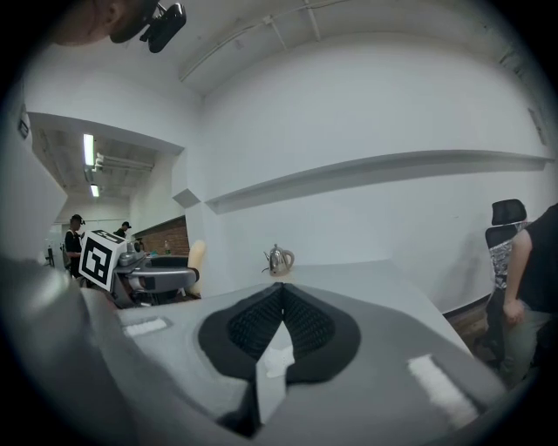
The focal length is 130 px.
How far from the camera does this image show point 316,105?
779 millimetres

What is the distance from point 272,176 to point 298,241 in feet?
1.78

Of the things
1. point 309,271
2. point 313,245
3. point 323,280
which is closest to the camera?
point 323,280

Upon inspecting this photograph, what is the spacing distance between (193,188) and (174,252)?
1554mm

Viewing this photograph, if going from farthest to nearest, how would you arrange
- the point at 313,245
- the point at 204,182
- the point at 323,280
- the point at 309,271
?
1. the point at 204,182
2. the point at 313,245
3. the point at 309,271
4. the point at 323,280

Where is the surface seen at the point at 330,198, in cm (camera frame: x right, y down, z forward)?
(34.6, -16.1, 93.0)

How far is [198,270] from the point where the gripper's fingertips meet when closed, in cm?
15.1

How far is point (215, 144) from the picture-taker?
1.16m

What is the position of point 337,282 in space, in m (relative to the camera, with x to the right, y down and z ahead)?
(0.310, 0.353, 0.672)

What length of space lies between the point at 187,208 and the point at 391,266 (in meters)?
1.96

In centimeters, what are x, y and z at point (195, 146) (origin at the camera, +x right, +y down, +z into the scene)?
(-97.6, -82.5, 121.4)

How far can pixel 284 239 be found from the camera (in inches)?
42.80

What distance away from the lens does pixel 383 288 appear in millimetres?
501

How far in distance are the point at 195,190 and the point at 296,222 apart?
1.05 m

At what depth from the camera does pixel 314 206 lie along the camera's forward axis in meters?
0.98

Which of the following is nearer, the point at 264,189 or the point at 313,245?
the point at 313,245

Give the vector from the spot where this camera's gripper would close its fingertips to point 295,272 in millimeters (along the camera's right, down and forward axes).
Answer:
(99, 334, 832)

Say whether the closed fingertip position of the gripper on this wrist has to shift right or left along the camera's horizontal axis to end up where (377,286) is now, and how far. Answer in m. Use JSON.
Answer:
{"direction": "right", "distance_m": 0.482}

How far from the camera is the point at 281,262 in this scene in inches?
37.22

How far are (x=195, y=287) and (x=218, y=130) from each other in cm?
153.0

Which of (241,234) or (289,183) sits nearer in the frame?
(289,183)

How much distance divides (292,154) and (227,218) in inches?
35.70

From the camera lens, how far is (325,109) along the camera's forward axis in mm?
755

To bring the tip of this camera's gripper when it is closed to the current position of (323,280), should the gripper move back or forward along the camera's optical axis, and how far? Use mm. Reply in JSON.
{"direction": "forward", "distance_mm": 625}

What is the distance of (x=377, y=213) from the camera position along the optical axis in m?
0.81

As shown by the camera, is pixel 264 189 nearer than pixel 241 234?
Yes

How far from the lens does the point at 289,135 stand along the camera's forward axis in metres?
0.87
